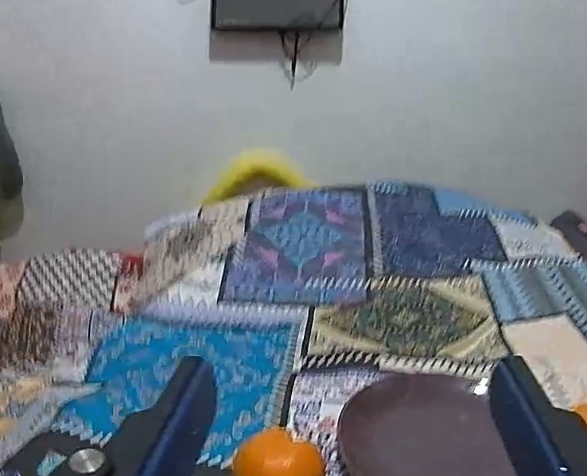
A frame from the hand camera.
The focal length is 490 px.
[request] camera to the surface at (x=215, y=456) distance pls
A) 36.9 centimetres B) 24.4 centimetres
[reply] A
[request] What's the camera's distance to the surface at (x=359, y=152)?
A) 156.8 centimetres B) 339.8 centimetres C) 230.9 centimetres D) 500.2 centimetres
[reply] A
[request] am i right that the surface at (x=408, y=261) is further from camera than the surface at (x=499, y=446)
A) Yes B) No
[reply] A
